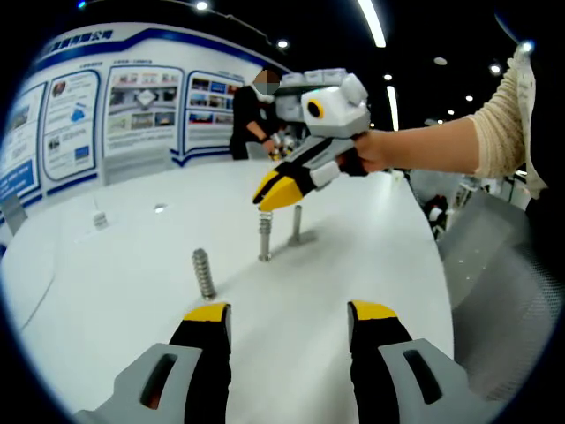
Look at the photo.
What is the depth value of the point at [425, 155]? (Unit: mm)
208
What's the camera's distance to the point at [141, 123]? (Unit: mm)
1333
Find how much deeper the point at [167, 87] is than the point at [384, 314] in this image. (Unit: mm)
1309
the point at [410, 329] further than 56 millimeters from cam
Yes
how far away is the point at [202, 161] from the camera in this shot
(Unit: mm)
2177
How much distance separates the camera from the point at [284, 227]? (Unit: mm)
346
